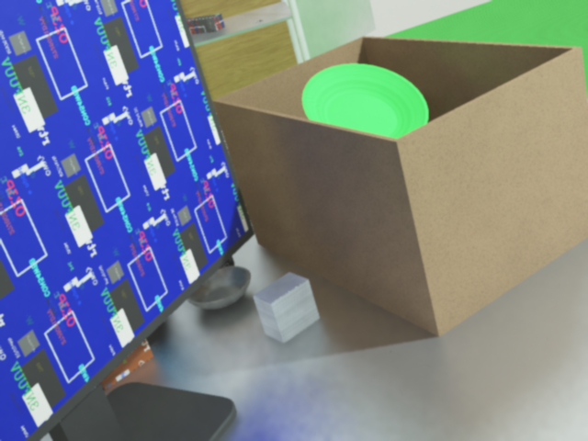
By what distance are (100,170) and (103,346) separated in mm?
165

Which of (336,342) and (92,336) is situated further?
(336,342)

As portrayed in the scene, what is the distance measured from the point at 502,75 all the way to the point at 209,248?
0.403 metres

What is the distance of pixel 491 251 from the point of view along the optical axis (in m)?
0.805

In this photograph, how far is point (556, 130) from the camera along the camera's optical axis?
81.6 centimetres

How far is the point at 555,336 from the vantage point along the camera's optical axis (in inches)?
29.24

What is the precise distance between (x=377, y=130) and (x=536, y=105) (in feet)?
0.675

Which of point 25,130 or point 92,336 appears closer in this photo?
point 25,130

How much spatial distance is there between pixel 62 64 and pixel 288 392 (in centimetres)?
38.3

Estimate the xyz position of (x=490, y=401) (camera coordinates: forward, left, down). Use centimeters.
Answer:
(68.6, -17.6, 16.2)

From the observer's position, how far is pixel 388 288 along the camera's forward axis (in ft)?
2.744

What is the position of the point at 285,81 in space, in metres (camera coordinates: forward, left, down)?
(1.057, 0.012, -0.192)

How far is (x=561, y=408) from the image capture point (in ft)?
2.150

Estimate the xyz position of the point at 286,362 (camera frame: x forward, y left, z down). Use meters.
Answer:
(0.822, 0.008, 0.153)

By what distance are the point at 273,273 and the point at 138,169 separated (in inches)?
12.25

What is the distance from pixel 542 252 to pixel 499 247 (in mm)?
72

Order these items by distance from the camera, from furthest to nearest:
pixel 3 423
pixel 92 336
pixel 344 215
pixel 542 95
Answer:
1. pixel 344 215
2. pixel 542 95
3. pixel 92 336
4. pixel 3 423

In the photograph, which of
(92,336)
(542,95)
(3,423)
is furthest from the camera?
(542,95)

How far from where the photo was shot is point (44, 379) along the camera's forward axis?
0.659 meters

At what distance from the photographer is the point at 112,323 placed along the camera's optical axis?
72.5 cm

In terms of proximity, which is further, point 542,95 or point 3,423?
point 542,95

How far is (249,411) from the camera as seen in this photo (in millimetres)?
764

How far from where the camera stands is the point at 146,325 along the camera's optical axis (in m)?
0.763
